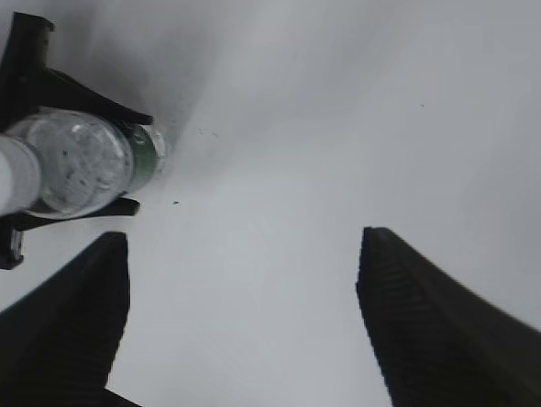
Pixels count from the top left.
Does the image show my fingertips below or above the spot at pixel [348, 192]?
Below.
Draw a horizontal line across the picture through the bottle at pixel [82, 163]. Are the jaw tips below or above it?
Below.
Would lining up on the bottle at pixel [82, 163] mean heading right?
No.
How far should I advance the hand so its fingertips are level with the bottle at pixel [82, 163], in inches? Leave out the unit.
4.2
